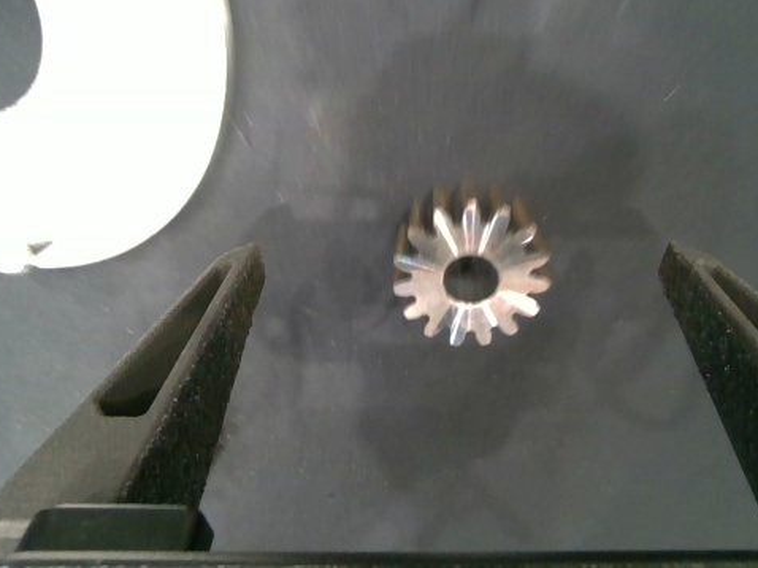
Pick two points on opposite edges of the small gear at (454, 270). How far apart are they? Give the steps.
Physical span: about 3.7 cm
Edge pixels: (398, 270), (535, 270)
Span in the image = 535 - 398 = 137 px
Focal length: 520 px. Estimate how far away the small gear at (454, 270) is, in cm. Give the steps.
Distance = focal length * physical span / span in the image = 520 * 3.7 / 137 = 14.0 cm
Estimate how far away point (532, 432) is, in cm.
19.5
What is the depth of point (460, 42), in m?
0.136
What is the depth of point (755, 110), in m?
0.141
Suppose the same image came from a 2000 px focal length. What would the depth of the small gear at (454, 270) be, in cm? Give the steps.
Distance = focal length * physical span / span in the image = 2000 * 3.7 / 137 = 54.0 cm
